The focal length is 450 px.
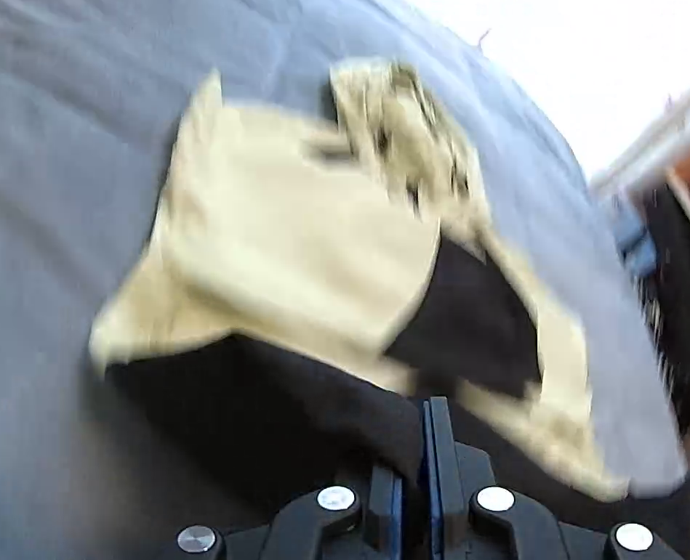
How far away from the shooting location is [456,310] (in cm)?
43.4

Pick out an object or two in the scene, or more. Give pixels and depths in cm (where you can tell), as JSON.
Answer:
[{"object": "grey bedspread", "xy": [8, 112]}, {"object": "large black garment", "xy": [277, 410]}, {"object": "cream cloth", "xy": [291, 235], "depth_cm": 37.5}]

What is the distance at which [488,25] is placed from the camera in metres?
1.186

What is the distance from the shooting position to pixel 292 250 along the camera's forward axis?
0.365 meters

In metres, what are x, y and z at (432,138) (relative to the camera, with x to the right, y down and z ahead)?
(0.115, -0.192, 0.577)

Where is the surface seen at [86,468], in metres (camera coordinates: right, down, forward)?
(-0.134, 0.091, 0.186)

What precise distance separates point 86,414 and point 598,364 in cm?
70.6

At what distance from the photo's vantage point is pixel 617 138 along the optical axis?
129.4 centimetres

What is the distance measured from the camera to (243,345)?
0.463 feet

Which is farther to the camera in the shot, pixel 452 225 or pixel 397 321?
pixel 452 225

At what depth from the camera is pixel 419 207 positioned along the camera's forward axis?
0.532 metres

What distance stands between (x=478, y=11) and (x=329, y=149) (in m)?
1.053

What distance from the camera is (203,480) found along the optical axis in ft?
0.698

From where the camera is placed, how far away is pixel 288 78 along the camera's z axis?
514 millimetres

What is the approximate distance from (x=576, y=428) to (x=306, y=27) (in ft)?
2.238

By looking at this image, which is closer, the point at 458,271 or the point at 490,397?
the point at 490,397

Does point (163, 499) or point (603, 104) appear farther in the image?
point (603, 104)

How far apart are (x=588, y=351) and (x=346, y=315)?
49.0 centimetres
